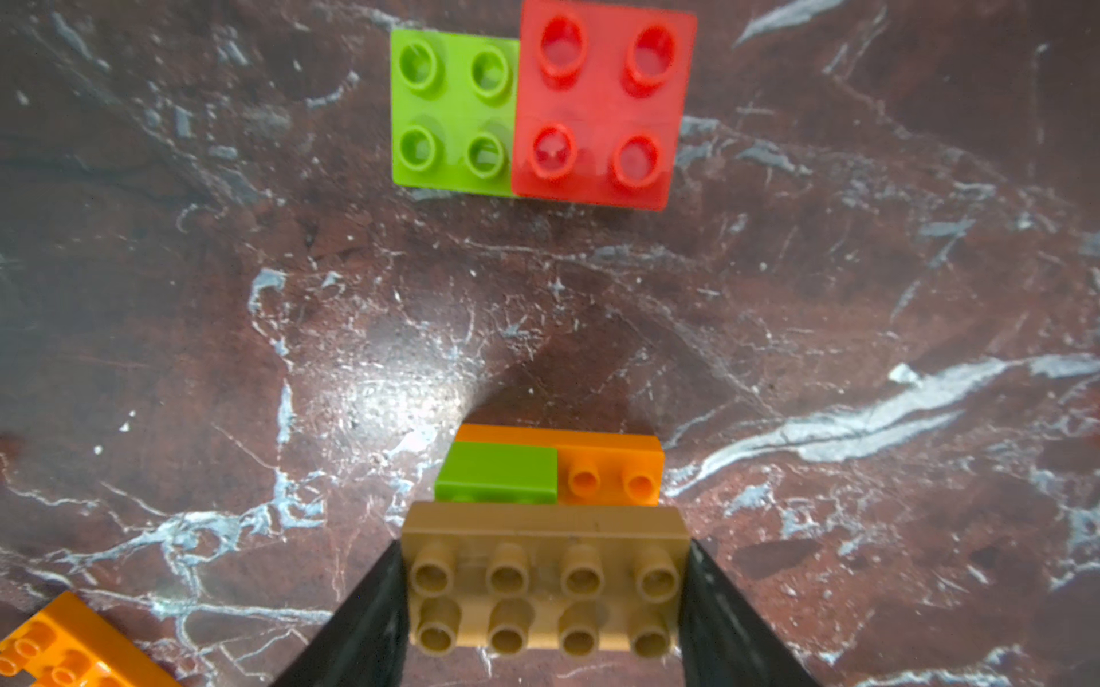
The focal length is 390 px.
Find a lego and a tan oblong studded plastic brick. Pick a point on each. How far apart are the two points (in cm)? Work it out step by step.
Lego: at (605, 58), depth ≈ 7.1 cm
Tan oblong studded plastic brick: at (567, 578), depth ≈ 8.3 cm
Difference across the image ≈ 9.7 cm
Depth difference = 8.3 − 7.1 = 1.2 cm
Straight-line distance = √(difference across the image² + depth difference²) = √(9.7² + 1.2²) = 9.8 cm
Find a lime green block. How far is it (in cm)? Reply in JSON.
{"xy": [452, 75], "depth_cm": 9.0}
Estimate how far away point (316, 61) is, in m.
0.099
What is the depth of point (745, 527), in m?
0.133
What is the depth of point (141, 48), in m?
0.100
